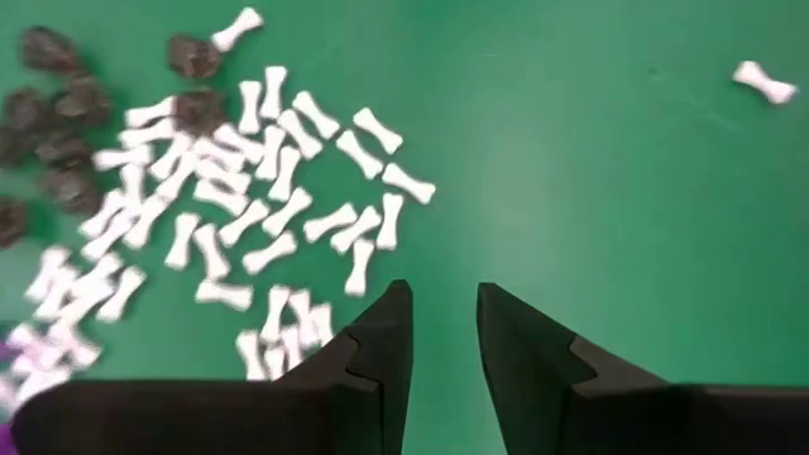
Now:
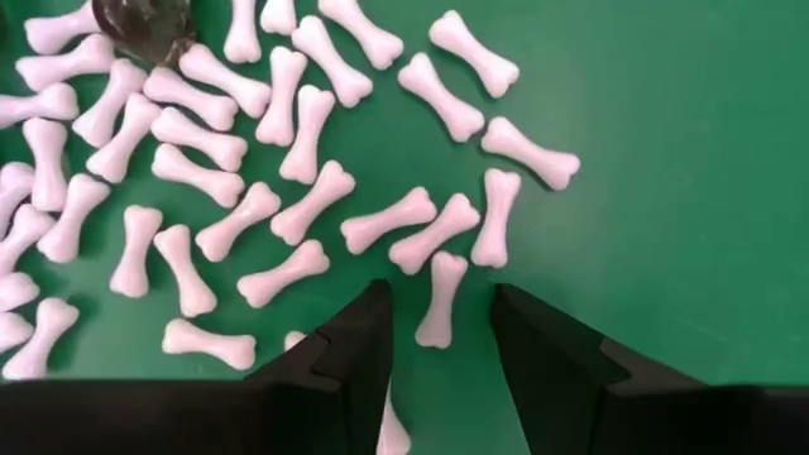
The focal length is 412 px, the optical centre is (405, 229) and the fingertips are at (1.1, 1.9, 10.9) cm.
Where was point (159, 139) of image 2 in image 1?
[199, 176]
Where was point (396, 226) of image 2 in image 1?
[334, 225]
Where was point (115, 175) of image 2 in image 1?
[172, 196]
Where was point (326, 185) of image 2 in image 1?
[295, 202]
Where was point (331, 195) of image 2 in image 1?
[298, 208]
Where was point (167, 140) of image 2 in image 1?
[204, 177]
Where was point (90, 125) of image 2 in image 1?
[160, 168]
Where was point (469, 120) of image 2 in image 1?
[375, 166]
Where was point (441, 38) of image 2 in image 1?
[360, 122]
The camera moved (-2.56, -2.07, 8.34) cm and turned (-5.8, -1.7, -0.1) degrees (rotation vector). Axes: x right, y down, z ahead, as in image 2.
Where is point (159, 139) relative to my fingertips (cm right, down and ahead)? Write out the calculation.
In image 1: (199, 176)
Lens distortion: small
Without the rotation = (199, 176) rotated by (5.8, 1.7, 0.1) degrees = (211, 134)
Parallax in x = 211 - 159 = 52 px
Pixels from centre = 211 - 405 = -194 px
Depth = (focal length × move right - pixels from centre × move ahead) / parallax = (412 × (-2.56) - (-194) × 8.34) / 52 = (-1054.72 - (-1617.96)) / 52 = 563.24 / 52 = 10.8 cm
Right of the camera = (x - centre x) × depth / focal length = (159 - 405) × 10.8 / 412 = -6.4 cm
Down from the camera = (y - centre y) × depth / focal length = (139 - 229) × 10.8 / 412 = -2.4 cm
Offset = (right, down, depth) - fingertips = (-6.4, -2.4, 10.8) - (1.1, 1.9, 10.9) = (-7.5, -4.3, -0.1) cm
Would the fingertips close on that exact spot? no
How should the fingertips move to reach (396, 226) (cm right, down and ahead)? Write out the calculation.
In image 1: (334, 225)
Lens distortion: small
Without the rotation = (334, 225) rotated by (5.8, 1.7, 0.1) degrees = (346, 183)
Parallax in x = 346 - 396 = -50 px
Pixels from centre = 346 - 405 = -59 px
Depth = (focal length × move right - pixels from centre × move ahead) / parallax = (412 × (-2.56) - (-59) × 8.34) / (-50) = (-1054.72 - (-492.06)) / (-50) = -562.66 / (-50) = 11.3 cm
Right of the camera = (x - centre x) × depth / focal length = (396 - 405) × 11.3 / 412 = -0.2 cm
Down from the camera = (y - centre y) × depth / focal length = (226 - 229) × 11.3 / 412 = -0.1 cm
Offset = (right, down, depth) - fingertips = (-0.2, -0.1, 11.3) - (1.1, 1.9, 10.9) = (-1.3, -2.0, 0.4) cm
Would the fingertips close on that exact spot? maybe
